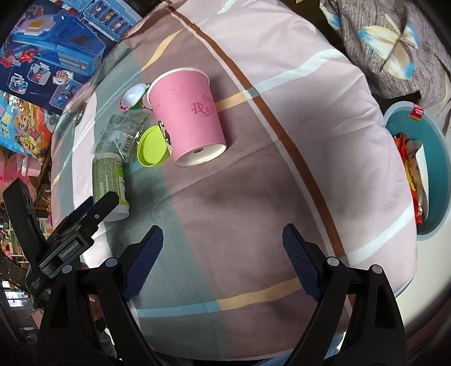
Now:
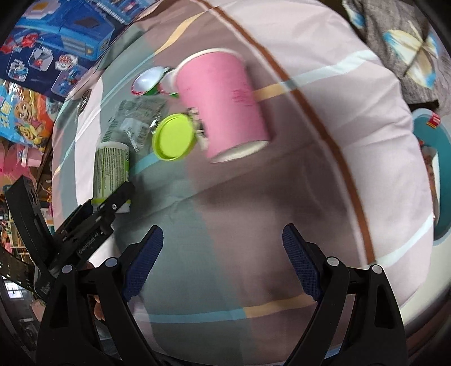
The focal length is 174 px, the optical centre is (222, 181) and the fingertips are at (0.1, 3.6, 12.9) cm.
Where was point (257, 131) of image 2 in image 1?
[211, 137]
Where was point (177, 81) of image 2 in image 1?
[150, 98]
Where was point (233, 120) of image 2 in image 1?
[190, 129]
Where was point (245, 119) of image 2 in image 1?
[201, 127]
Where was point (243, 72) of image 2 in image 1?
[206, 86]
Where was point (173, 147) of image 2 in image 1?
[153, 155]
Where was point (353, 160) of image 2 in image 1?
[312, 156]
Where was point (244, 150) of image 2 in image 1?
[208, 154]
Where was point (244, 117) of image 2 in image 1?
[201, 126]
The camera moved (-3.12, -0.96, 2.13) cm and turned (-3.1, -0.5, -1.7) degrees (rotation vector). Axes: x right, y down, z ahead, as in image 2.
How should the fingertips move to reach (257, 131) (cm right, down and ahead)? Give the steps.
In image 1: (211, 137)
Lens distortion: small
Corrected for the turn = (211, 137) rotated by (3.1, 0.5, 1.7) degrees = (214, 127)
Parallax in x = 214 - 257 = -43 px
Pixels from centre = 214 - 222 = -8 px
Depth = (focal length * move right - pixels from centre * move ahead) / parallax = (174 * (-3.12) - (-8) * 2.13) / (-43) = (-542.88 - (-17.04)) / (-43) = -525.84 / (-43) = 12.2 cm
Right of the camera ~ 2.5 cm
Down from the camera ~ -3.7 cm
Offset = (right, down, depth) - fingertips = (2.5, -3.7, 12.2) - (0.1, 3.6, 12.9) = (2.4, -7.3, -0.7) cm
Would the fingertips close on that exact spot? no
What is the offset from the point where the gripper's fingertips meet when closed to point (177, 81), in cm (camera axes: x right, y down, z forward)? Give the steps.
In image 1: (150, 98)
Lens distortion: too large to triangulate
Depth ~ 12.7 cm
Right of the camera ~ -3.9 cm
Down from the camera ~ -8.6 cm
Offset = (right, down, depth) - fingertips = (-3.9, -8.6, 12.7) - (0.1, 3.6, 12.9) = (-4.0, -12.2, -0.2) cm
Would the fingertips close on that exact spot? no
